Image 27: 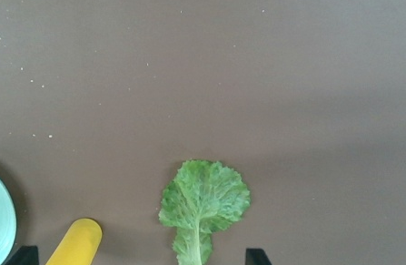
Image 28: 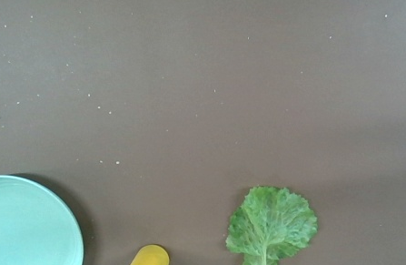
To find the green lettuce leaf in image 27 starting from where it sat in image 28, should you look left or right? left
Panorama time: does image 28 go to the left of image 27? yes
